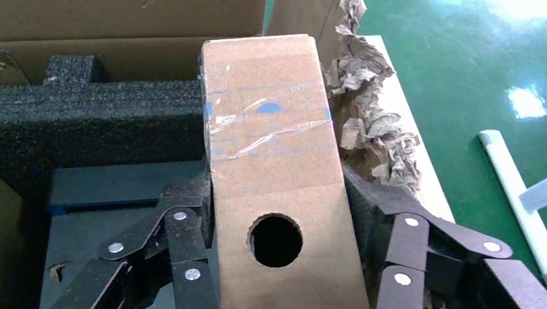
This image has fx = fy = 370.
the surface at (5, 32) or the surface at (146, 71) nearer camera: surface at (5, 32)
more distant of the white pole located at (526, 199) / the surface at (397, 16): surface at (397, 16)
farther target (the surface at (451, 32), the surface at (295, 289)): surface at (451, 32)
